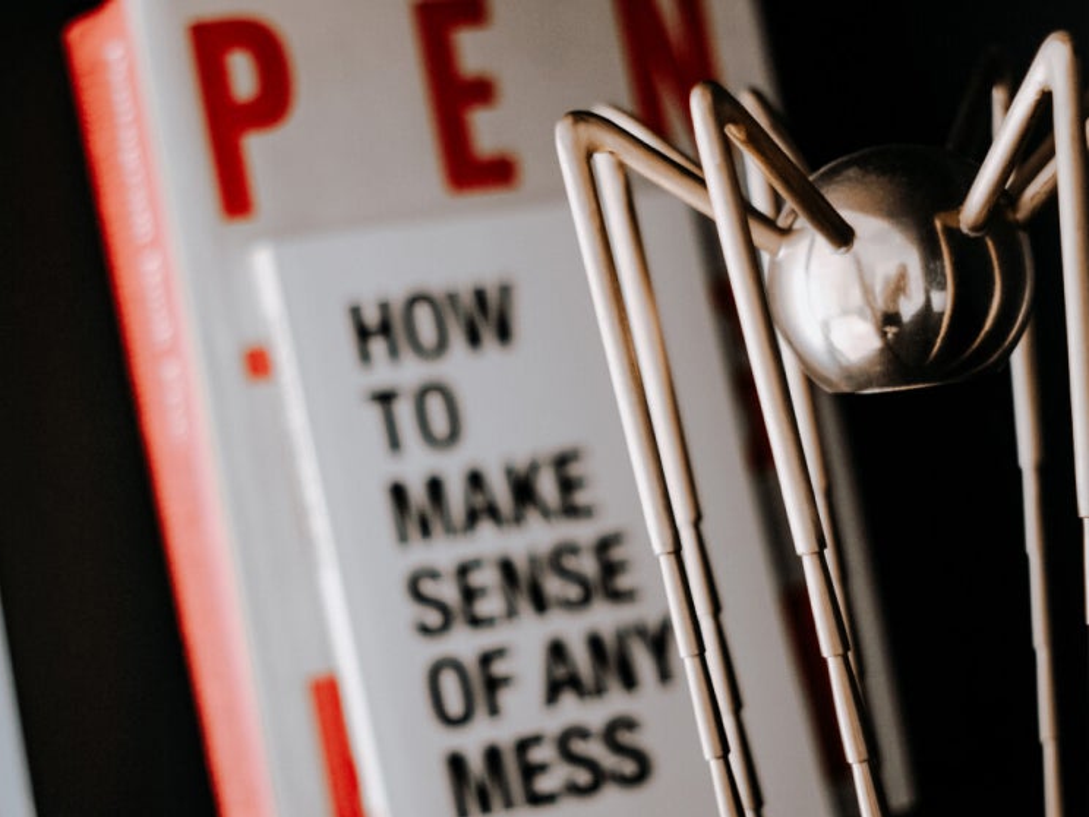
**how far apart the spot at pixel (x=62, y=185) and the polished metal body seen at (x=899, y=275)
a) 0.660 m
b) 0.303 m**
b) 0.303 m

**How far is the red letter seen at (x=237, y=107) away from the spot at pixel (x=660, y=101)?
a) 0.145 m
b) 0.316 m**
a) 0.145 m

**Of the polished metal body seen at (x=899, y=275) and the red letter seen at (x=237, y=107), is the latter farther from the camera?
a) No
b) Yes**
b) Yes

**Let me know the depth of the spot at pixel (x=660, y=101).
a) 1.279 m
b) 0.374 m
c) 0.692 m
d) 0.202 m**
c) 0.692 m

